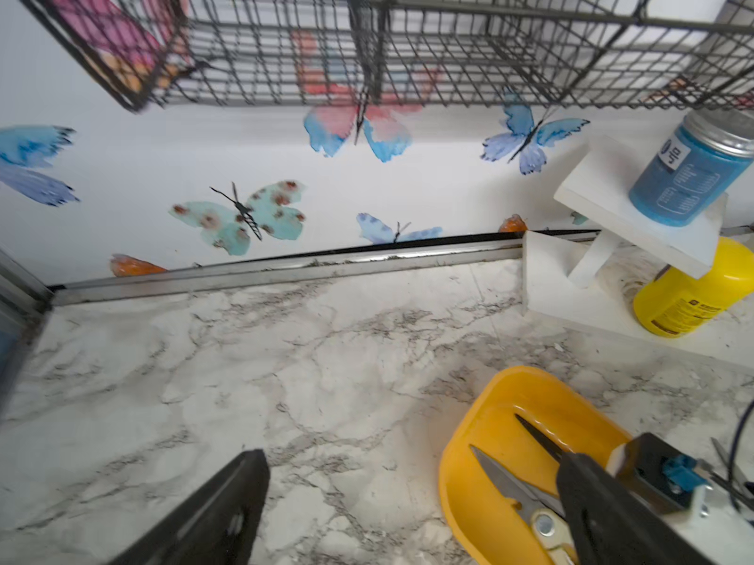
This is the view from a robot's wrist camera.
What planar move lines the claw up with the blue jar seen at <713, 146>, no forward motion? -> Correction is 25.0 cm right and 6.8 cm up.
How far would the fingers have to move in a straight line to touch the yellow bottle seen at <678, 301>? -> roughly 42.2 cm
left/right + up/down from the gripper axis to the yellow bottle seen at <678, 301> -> It's 31.5 cm right and 9.3 cm down.
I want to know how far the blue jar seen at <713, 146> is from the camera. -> 26.2 cm, roughly.
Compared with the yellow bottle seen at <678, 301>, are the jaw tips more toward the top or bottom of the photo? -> The jaw tips are closer to the bottom edge than the yellow bottle seen at <678, 301>.
